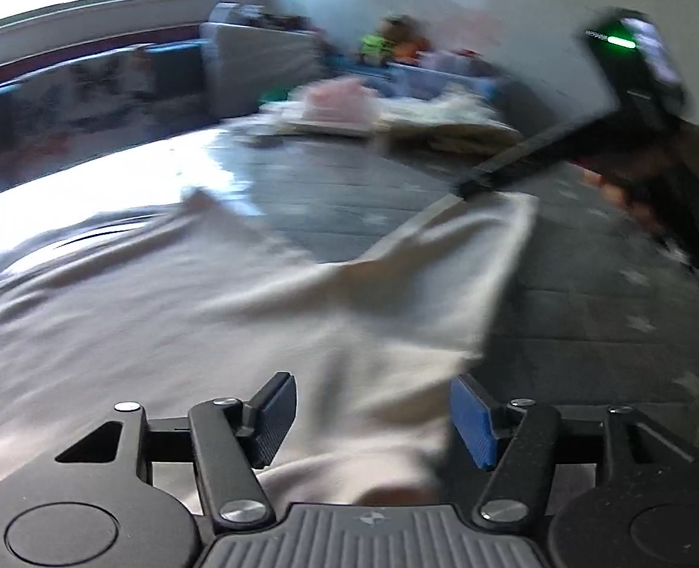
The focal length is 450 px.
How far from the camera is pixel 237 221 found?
379 mm

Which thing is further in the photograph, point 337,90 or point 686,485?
point 337,90

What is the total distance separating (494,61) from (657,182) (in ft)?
5.777

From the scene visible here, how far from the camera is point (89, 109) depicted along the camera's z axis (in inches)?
55.89

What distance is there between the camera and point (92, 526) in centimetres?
5.3

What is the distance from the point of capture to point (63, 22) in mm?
1763

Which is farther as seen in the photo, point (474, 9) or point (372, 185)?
point (474, 9)

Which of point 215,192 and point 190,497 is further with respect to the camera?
point 215,192

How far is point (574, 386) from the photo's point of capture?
23.4 cm

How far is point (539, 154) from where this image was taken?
0.235 metres

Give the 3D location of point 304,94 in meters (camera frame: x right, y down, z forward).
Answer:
(-0.062, -0.253, 0.556)

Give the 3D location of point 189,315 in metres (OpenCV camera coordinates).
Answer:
(-0.104, 0.021, 0.278)

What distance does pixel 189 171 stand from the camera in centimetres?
48.3

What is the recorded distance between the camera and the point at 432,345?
0.844 ft

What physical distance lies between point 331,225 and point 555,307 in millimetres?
195

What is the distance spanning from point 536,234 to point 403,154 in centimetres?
21.9

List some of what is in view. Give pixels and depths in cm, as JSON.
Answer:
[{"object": "cream shirt", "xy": [179, 308], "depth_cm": 28.3}]

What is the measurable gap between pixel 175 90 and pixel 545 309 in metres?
1.894
